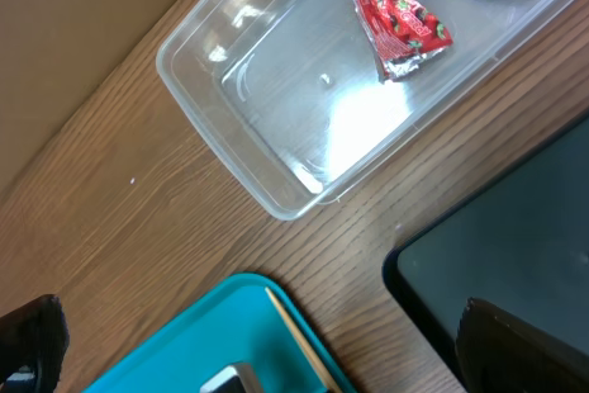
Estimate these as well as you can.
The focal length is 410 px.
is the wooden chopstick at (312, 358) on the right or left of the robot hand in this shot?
right
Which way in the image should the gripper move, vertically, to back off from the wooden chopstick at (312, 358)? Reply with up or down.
up
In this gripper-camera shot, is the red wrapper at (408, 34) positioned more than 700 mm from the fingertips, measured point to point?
No
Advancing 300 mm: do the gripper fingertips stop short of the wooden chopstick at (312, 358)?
No
